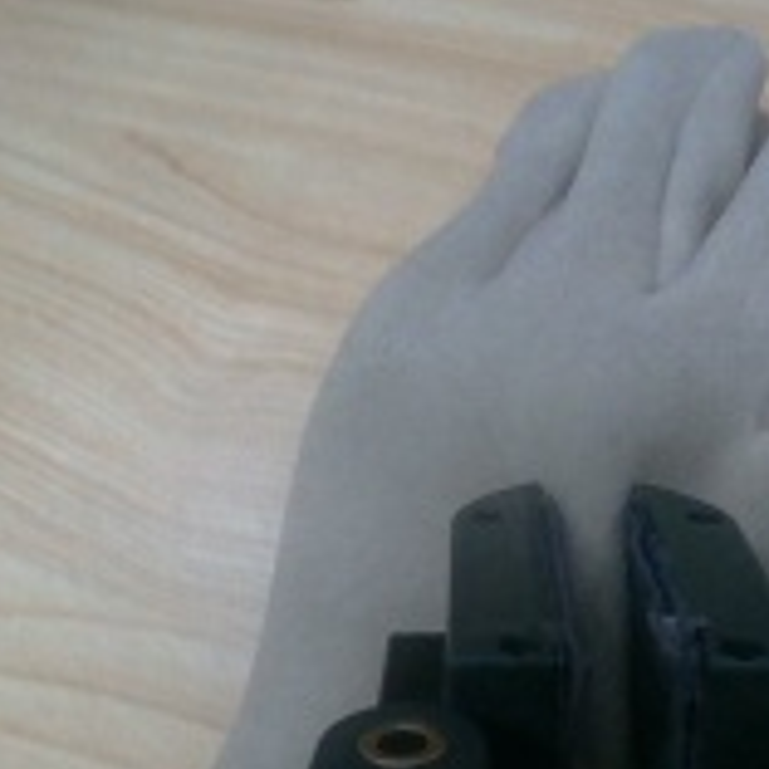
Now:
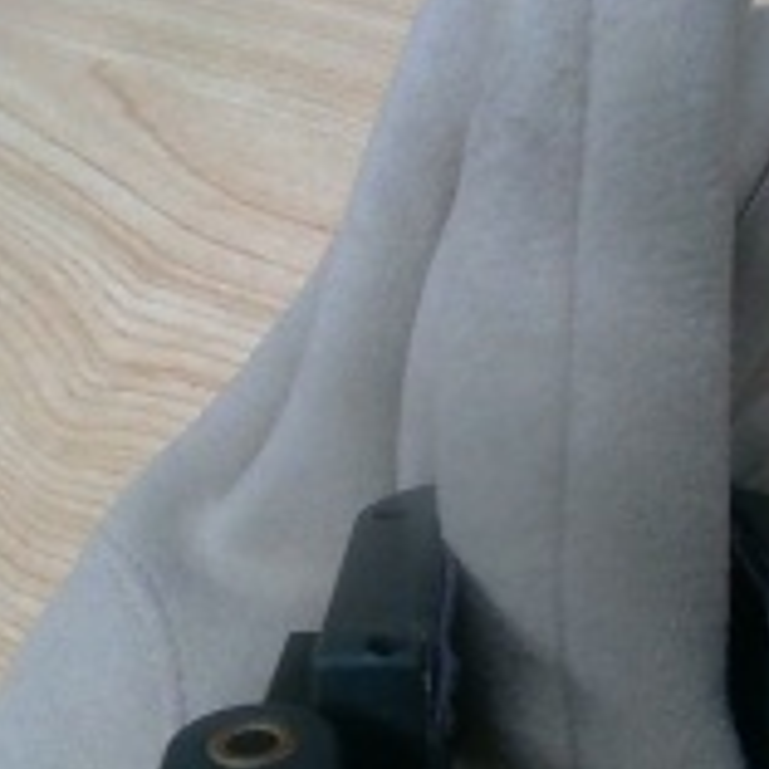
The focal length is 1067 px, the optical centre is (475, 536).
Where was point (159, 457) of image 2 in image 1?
[291, 428]
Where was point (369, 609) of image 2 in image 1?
on the gripper
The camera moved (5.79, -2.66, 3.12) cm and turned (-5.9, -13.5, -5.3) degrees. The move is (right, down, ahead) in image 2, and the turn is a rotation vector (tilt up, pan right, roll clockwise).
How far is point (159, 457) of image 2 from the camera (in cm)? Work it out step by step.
In image 1: (291, 428)
Lens distortion: small
Without the rotation = (291, 428) rotated by (5.9, 13.5, 5.3) degrees = (559, 312)
Disparity in x = 559 - 159 = 400 px
Pixels from centre = 559 - 475 = 84 px
Depth = (focal length * move right - pixels from centre * move ahead) / disparity = (1067 * 5.79 - 84 * 3.12) / 400 = (6177.93 - 262.08) / 400 = 5915.85 / 400 = 14.8 cm
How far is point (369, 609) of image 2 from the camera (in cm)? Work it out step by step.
In image 1: it moves with the camera, so can't triangulate
Estimated depth ≈ 8.2 cm
